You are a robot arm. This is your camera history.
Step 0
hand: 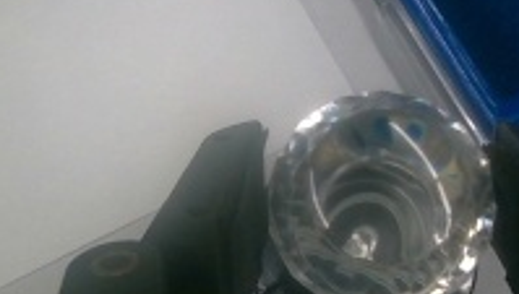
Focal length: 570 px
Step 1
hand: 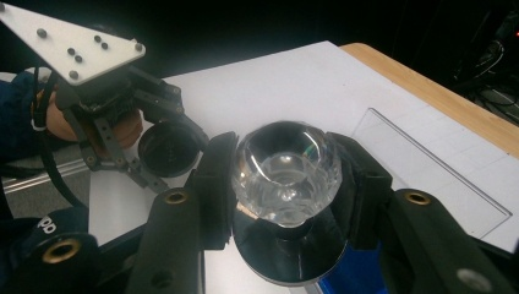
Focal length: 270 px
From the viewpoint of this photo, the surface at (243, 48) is 112.1 centimeters away.
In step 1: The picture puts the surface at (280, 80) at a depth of 47.9 centimeters.
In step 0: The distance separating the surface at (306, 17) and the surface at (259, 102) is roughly 3.1 centimeters.
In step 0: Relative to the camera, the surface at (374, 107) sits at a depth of 9.0 centimeters.
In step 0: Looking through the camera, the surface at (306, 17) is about 17.2 centimeters away.
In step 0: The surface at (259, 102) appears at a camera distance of 16.4 centimeters.
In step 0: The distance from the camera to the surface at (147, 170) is 16.1 centimeters.
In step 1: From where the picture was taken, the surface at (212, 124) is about 39.4 centimeters away.
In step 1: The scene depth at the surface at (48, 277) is 5.0 centimeters.
